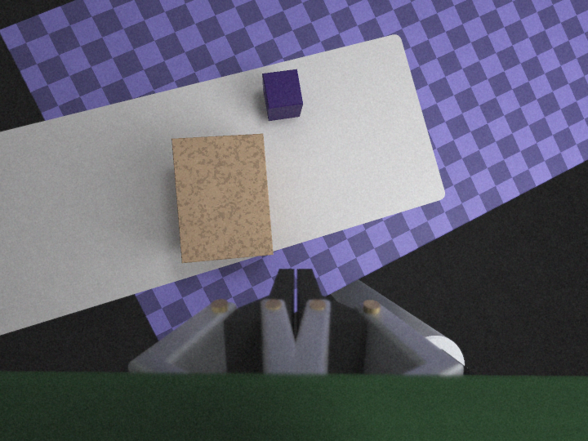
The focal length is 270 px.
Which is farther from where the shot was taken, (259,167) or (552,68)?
(552,68)

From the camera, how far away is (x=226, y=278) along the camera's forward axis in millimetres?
377

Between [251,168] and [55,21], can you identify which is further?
[55,21]

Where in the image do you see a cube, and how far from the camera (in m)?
(282, 95), 0.340 m

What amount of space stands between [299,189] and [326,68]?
0.178 meters

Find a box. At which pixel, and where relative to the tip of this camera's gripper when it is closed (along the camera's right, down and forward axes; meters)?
[222, 197], offset (-0.077, -0.053, 0.184)

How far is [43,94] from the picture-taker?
358 mm

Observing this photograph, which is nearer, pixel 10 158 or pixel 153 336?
pixel 10 158

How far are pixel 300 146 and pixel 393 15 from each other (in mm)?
238

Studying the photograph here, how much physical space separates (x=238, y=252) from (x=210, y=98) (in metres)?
0.225

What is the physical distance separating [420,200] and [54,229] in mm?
502

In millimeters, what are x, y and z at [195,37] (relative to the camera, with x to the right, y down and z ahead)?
(-135, -250, 375)

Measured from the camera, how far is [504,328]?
1212 millimetres

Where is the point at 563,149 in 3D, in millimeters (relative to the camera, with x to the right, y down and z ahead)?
(416, -109, 422)

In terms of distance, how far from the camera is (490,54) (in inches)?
16.23

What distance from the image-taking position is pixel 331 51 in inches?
15.39

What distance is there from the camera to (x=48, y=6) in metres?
1.057

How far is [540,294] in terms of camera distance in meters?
1.228

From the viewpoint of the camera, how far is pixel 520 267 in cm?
122.0
